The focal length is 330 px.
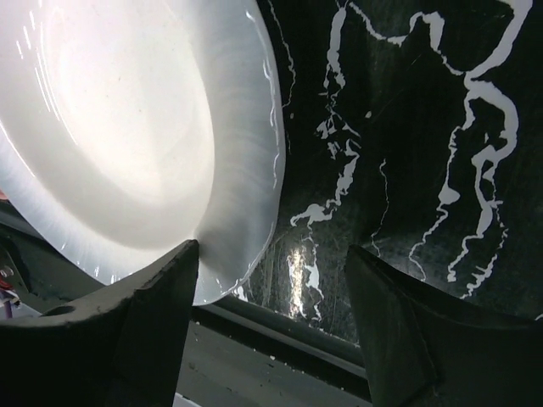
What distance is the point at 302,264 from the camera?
0.177m

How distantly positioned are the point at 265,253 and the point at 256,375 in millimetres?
116

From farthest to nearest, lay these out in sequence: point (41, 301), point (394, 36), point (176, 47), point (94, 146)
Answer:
point (41, 301)
point (94, 146)
point (176, 47)
point (394, 36)

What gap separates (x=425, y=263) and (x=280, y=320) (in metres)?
0.103

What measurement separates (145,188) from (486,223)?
16.6 centimetres

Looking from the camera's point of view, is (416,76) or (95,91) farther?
(95,91)

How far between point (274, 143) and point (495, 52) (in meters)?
0.073

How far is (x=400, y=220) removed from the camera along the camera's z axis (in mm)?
139

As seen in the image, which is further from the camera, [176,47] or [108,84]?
[108,84]

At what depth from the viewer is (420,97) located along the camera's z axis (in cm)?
11.5

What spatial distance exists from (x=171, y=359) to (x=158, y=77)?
0.117 meters

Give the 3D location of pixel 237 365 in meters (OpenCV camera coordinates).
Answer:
(-0.029, 0.120, 0.251)

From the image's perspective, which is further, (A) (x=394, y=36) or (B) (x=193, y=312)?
(B) (x=193, y=312)

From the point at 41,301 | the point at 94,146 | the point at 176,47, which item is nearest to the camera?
the point at 176,47

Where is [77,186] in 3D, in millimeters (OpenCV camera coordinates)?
(-117, -13, 196)

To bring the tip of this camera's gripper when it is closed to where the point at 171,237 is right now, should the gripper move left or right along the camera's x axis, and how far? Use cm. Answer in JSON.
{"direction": "left", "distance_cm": 5.3}

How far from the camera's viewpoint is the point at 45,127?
0.629 ft

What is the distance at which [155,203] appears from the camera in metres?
0.186

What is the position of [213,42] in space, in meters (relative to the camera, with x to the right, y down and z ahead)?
(-0.019, -0.052, 0.104)

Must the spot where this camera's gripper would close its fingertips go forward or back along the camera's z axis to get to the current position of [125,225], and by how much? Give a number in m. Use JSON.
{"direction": "forward", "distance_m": 0.040}

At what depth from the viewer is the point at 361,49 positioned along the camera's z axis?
0.116m

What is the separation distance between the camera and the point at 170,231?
7.04 inches

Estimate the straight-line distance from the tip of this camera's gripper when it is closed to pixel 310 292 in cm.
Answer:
4.8

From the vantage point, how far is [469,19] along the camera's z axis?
0.325 ft

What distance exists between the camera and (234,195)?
0.129m

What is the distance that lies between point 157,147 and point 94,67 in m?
0.050

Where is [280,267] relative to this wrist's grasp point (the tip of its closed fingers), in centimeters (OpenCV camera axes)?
(0.5, 1.4, 3.5)
